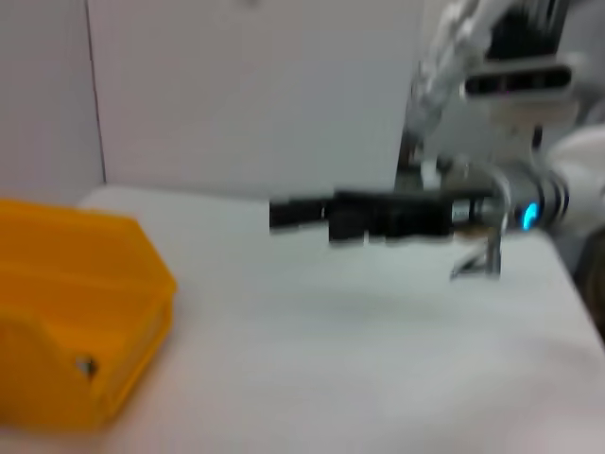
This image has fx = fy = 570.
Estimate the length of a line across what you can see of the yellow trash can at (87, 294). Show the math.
Actual size ≈ 16.7 cm
Opposite edges: (87, 211), (87, 430)
Apparent size = 430 − 211 = 219 px
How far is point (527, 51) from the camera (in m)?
1.777
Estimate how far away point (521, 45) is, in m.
1.766
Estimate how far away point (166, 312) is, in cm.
47.8
